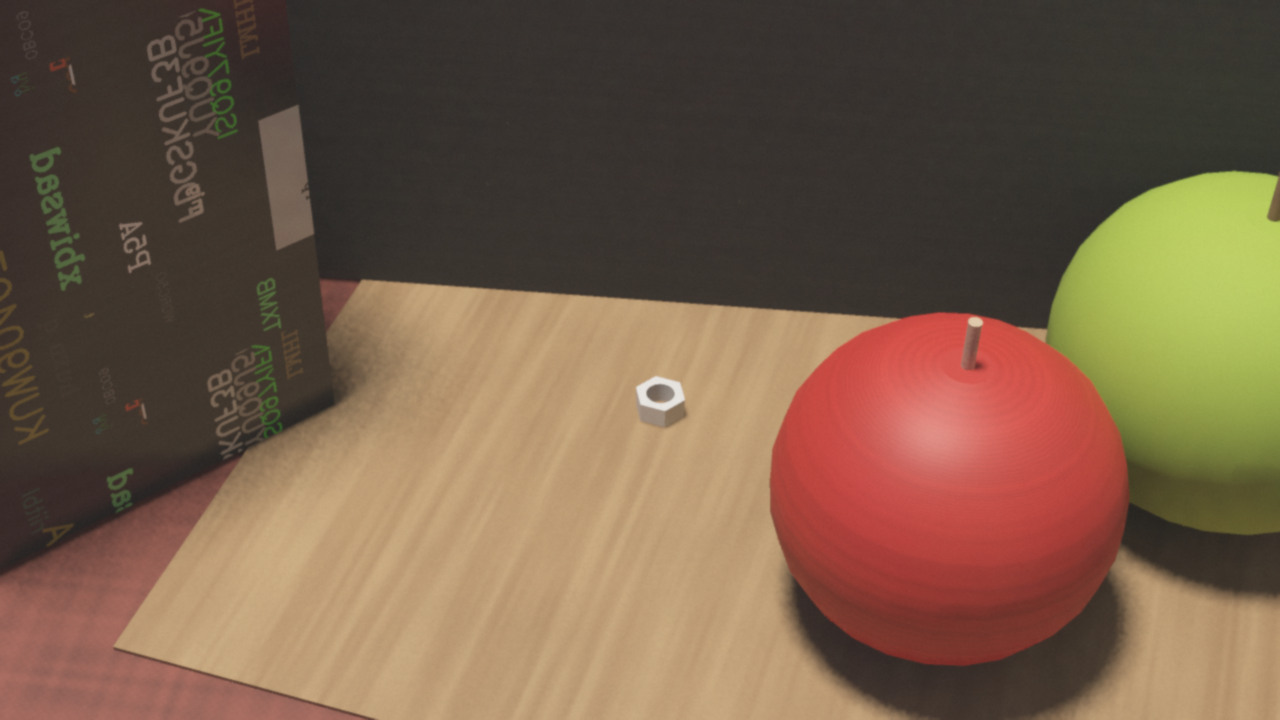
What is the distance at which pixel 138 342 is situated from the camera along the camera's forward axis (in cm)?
36.7

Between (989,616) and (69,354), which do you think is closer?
(989,616)

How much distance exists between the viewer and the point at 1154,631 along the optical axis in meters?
0.37

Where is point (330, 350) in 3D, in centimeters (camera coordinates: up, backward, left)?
(0.2, -42.8, 7.0)

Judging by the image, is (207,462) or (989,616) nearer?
(989,616)

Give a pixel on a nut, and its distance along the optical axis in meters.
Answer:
[660,393], 0.416 meters

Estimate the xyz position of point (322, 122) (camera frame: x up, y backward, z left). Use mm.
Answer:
(52, -418, 70)

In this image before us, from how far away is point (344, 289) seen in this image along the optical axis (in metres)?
0.45

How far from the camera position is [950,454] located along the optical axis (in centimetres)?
32.5

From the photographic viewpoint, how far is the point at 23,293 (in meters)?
0.34

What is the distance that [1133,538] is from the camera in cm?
38.9

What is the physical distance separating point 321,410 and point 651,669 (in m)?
0.10

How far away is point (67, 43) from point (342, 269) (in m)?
0.13

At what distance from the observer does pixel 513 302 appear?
44.1 cm

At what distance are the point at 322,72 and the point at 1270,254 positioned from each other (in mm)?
198

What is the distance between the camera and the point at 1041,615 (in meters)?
0.33

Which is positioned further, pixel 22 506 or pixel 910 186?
pixel 910 186

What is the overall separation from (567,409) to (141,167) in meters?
0.11
